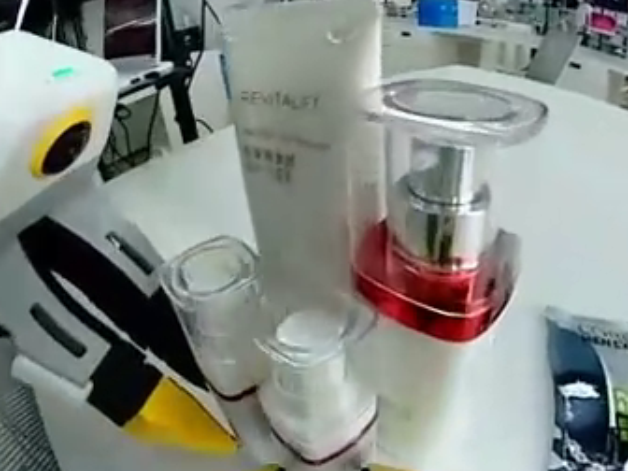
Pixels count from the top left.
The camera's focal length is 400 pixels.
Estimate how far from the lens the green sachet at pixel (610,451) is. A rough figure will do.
About 14 centimeters from the camera.
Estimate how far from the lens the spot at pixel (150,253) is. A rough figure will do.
About 17 centimeters from the camera.
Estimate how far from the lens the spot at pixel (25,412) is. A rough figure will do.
About 20 centimeters from the camera.
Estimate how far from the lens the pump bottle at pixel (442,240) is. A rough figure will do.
About 8 centimeters from the camera.
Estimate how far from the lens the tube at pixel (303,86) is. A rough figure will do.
About 9 centimeters from the camera.
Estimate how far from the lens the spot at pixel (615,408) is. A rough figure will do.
About 16 centimeters from the camera.
